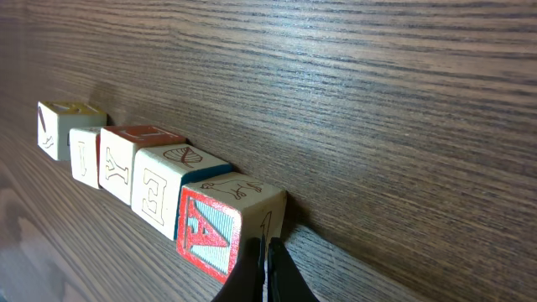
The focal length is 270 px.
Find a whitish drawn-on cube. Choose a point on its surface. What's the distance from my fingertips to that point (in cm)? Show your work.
Where the fingertips would meet: at (265, 250), depth: about 9.5 cm
Whitish drawn-on cube: at (232, 205), depth: about 9.1 cm
Forward = object depth - fingertip depth = 9.1 - 9.5 = -0.4 cm
Right of the fingertips: about -1.1 cm
Down from the fingertips: about -1.6 cm
Straight-line distance = sqrt(forward^2 + right^2 + down^2) = sqrt((-0.4)^2 + (-1.1)^2 + (-1.6)^2) = 2.0 cm
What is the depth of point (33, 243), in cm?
30.6
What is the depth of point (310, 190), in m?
0.11
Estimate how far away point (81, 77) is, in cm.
19.8
